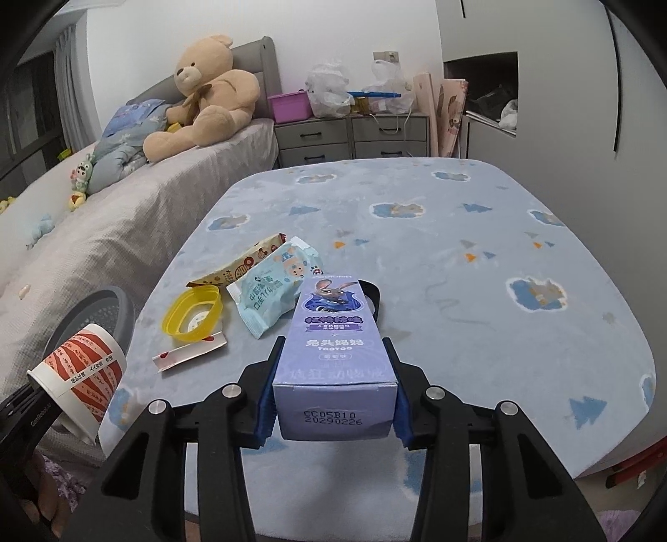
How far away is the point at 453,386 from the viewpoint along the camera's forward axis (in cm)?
17.6

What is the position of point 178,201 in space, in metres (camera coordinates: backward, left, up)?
(-0.661, 0.480, 0.240)

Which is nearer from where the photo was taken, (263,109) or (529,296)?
(529,296)

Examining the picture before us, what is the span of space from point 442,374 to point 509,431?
142 millimetres

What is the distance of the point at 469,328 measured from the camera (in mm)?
213

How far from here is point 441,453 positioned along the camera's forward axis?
5.0 centimetres

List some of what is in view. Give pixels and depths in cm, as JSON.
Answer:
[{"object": "yellow plastic lid", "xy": [194, 311], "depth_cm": 26.5}, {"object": "pale blue wrapper", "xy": [271, 292], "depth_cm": 24.0}, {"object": "toothpaste carton", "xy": [334, 346], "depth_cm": 10.1}, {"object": "blue rug-covered table", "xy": [459, 234], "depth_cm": 32.2}, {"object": "beige wrapper", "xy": [246, 267], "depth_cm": 27.2}, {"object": "torn strip", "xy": [190, 352], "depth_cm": 21.5}]

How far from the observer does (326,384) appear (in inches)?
3.09

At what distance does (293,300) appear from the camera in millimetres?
253

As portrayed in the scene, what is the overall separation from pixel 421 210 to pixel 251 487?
408mm

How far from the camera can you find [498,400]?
15.7 cm

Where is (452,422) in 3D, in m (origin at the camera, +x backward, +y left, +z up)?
(-0.060, -0.034, -0.041)

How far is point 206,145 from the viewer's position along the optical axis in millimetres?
938

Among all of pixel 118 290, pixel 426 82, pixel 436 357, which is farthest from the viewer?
pixel 426 82

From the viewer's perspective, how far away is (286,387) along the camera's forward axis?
3.03 inches

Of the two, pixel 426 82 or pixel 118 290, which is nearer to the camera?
pixel 118 290

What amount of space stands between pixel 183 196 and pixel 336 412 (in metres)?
0.828

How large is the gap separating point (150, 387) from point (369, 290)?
0.251 meters
